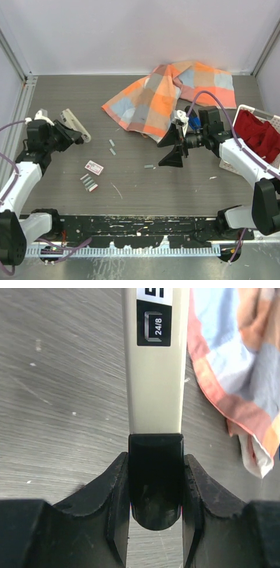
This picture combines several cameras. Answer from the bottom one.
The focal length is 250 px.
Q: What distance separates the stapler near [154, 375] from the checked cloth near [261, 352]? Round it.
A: It's about 12 in.
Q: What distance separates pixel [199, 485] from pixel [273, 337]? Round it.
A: It's about 14 in.
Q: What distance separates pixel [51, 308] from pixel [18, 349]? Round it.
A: It's about 2 in.
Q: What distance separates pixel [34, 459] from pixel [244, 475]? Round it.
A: It's about 15 in.
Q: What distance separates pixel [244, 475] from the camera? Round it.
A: Approximately 18 in.
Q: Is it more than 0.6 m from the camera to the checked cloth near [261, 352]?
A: nope
